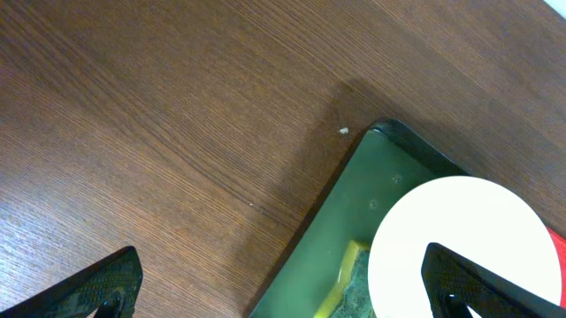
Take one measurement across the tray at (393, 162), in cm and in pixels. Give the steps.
True size ~ 22.8 cm
Edges: (264, 292), (426, 143)
Size in the image = sqrt((426 - 264)**2 + (292 - 143)**2) = 220 px
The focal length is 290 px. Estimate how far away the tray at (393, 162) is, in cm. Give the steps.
Distance = focal length * true size / size in the image = 290 * 22.8 / 220 = 30.1 cm
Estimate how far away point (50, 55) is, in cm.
27.0
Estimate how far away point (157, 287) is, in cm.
28.1
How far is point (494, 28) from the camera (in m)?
0.352
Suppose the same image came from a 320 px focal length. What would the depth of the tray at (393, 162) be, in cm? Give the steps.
Distance = focal length * true size / size in the image = 320 * 22.8 / 220 = 33.2 cm
